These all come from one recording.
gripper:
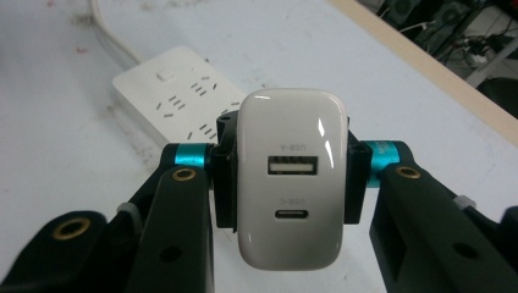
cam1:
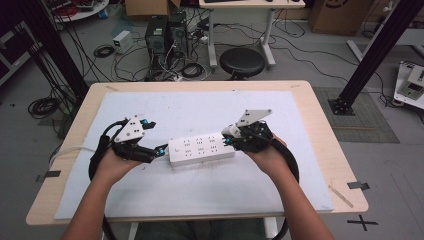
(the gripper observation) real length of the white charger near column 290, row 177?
Approx. 5.5 centimeters

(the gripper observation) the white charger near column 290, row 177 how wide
Approx. 3.2 centimeters

